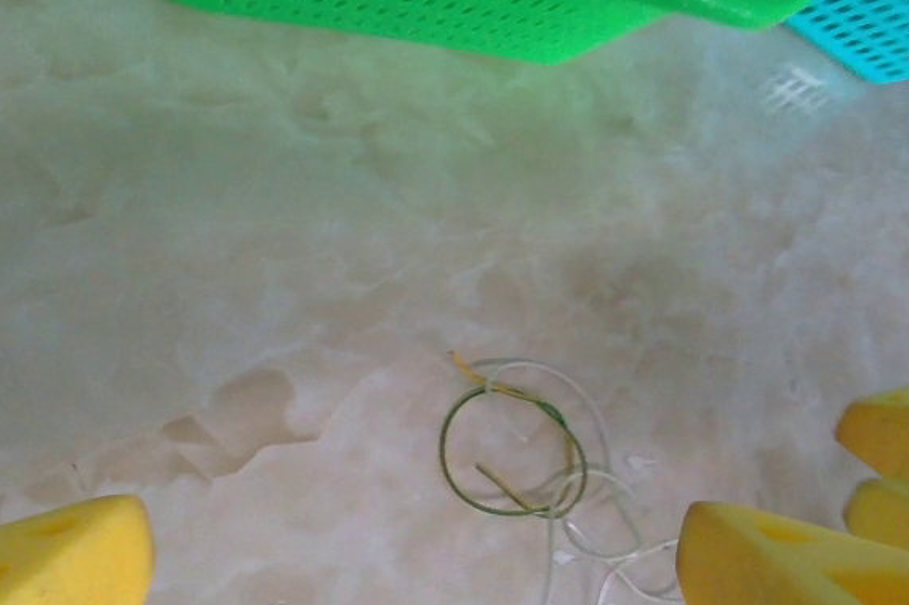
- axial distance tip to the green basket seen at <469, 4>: 15.4 cm
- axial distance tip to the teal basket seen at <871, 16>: 30.5 cm
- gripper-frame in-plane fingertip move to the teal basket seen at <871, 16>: Right by 24.7 cm and up by 6.2 cm
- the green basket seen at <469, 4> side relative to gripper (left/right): Right
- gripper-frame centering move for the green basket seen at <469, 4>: Right by 1.7 cm and up by 6.9 cm
